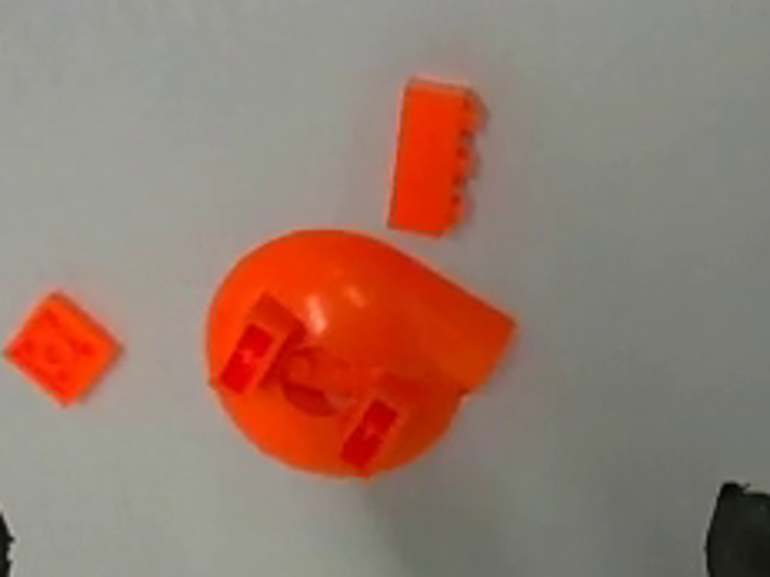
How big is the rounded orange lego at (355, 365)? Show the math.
Real span ≈ 4.6 cm
Opposite edges: (225, 285), (449, 423)
Apparent span = √((449 - 225)² + (423 - 285)²) = 263 px
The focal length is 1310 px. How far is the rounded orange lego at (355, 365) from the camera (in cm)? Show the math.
Distance from the camera = focal length · real span / apparent span = 1310 · 4.6 / 263 = 22.9 cm
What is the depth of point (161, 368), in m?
0.240
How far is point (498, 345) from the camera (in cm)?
22.3
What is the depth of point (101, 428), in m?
0.247
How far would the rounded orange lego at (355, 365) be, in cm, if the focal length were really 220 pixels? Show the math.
Distance from the camera = focal length · real span / apparent span = 220 · 4.6 / 263 = 3.8 cm
